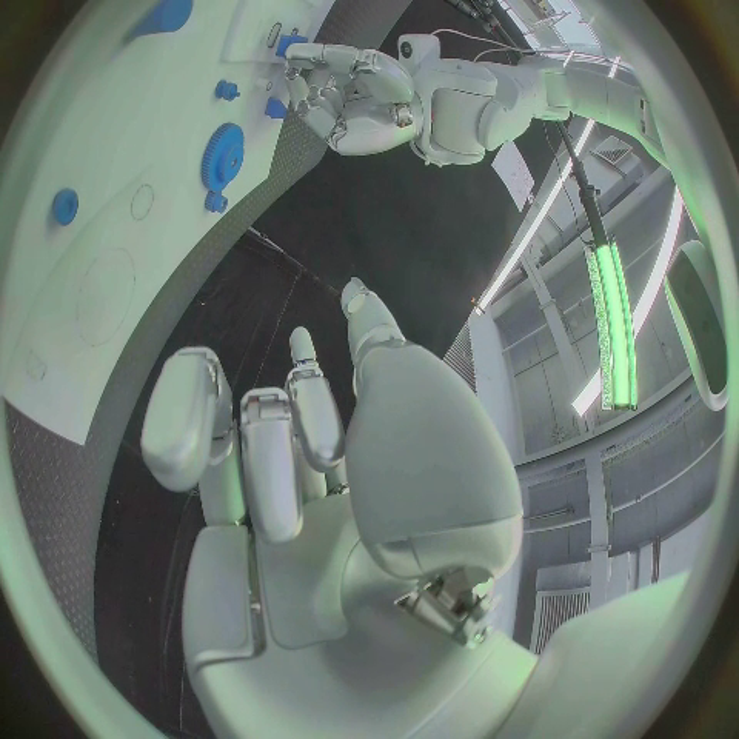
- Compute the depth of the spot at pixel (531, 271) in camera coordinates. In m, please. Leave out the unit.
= 2.11
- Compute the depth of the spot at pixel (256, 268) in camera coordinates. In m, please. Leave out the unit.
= 0.84
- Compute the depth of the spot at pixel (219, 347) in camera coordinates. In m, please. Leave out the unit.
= 0.67
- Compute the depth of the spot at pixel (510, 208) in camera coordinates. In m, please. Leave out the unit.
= 0.83
